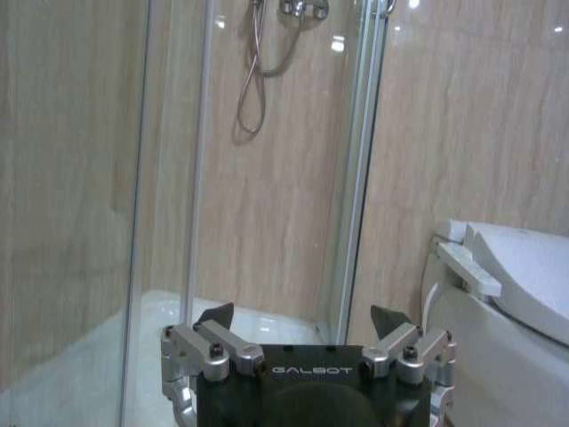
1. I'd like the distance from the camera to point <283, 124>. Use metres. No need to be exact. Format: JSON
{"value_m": 1.22}
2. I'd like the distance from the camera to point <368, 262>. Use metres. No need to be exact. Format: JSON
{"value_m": 1.25}
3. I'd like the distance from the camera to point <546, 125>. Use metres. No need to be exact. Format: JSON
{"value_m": 1.21}
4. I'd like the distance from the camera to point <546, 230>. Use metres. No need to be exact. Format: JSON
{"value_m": 1.22}
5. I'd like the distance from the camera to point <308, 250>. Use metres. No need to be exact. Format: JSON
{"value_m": 1.24}
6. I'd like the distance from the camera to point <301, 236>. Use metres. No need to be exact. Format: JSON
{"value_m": 1.24}
